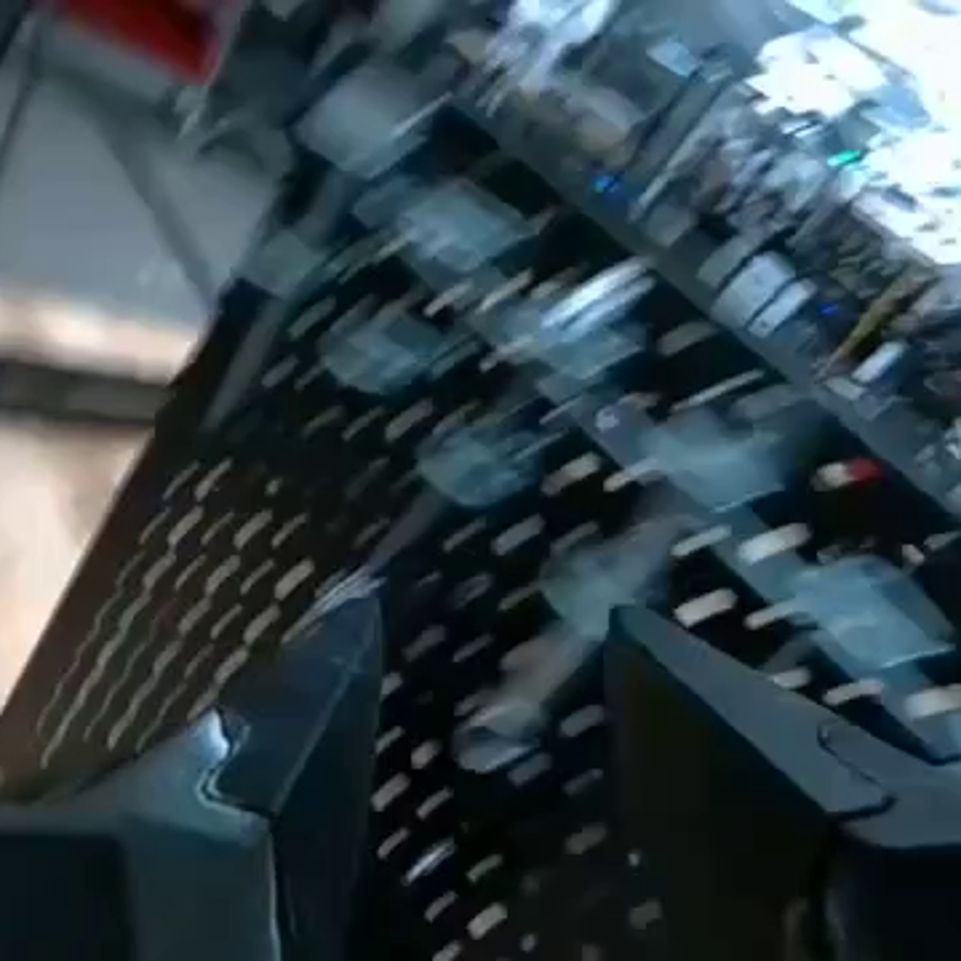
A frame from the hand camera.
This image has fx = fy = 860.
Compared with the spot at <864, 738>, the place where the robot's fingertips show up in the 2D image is higher.
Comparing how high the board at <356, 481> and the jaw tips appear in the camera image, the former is higher.
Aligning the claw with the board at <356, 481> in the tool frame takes 0.028 m left and 0.032 m down.
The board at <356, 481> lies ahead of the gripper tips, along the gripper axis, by 0.141 m.
